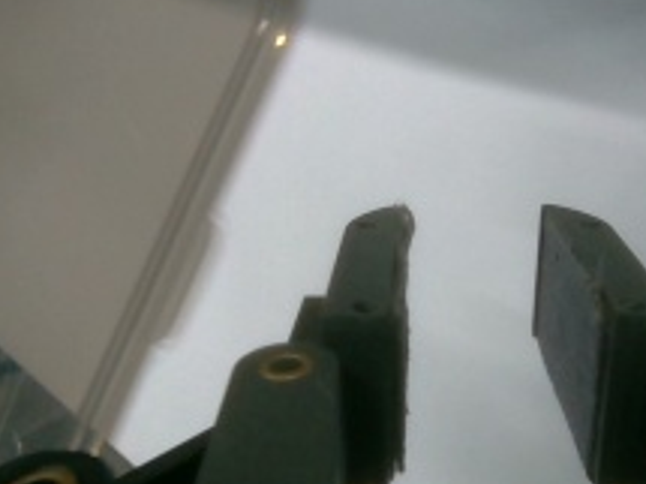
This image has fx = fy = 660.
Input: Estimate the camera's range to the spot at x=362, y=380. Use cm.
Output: 7.5
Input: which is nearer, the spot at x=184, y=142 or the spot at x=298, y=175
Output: spot at x=298, y=175
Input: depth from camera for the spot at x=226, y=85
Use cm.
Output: 22.6
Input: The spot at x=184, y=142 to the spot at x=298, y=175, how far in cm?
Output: 5.3
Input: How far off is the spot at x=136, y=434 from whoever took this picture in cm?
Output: 21.5
